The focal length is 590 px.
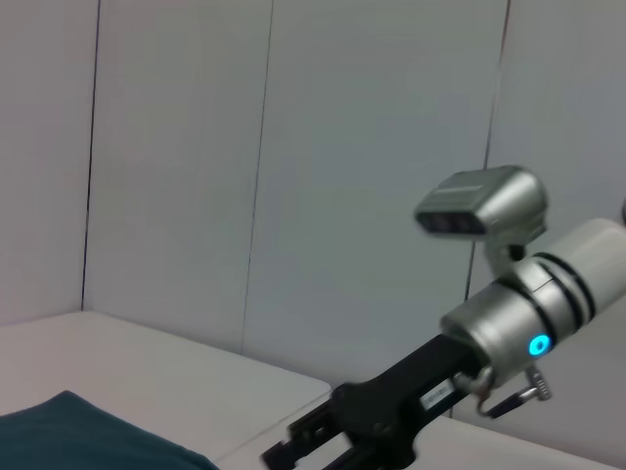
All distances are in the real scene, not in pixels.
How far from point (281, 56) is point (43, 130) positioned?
466 mm

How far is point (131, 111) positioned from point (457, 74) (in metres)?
0.628

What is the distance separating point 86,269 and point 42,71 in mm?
398

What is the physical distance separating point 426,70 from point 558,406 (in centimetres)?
50.9

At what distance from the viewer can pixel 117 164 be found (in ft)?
3.879

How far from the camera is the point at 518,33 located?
81.7cm

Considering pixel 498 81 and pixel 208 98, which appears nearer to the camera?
pixel 498 81

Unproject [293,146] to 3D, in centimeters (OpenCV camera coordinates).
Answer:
(-2.1, -15.5, 99.6)

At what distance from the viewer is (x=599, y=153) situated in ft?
2.557

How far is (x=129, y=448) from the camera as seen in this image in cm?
68.7

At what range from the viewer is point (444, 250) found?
885 mm

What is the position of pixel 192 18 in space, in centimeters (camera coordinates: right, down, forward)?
(-20.5, -39.6, 107.5)

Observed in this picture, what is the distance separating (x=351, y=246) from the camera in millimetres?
957

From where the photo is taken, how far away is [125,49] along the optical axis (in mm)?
1151

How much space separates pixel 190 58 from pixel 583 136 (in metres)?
0.673

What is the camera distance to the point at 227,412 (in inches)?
32.33

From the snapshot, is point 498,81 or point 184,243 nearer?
point 498,81

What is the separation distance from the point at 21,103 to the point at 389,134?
0.649m

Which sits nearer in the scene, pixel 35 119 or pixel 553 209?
pixel 553 209

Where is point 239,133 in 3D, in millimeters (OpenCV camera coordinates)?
(-118, -185, 1046)

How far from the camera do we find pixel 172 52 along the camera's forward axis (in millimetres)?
1101
